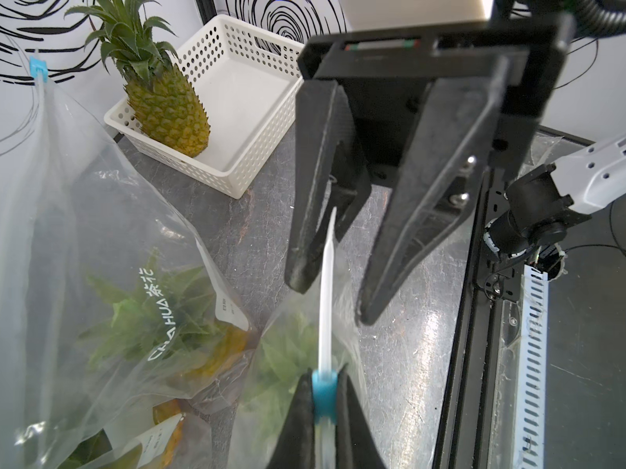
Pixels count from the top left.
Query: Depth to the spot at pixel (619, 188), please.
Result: Roughly 10.9in
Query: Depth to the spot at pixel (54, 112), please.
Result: Roughly 7.6in
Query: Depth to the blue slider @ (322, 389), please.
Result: Roughly 3.3in
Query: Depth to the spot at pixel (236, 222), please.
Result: Roughly 18.6in
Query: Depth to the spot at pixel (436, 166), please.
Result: Roughly 3.3in
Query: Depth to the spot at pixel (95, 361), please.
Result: Roughly 5.5in
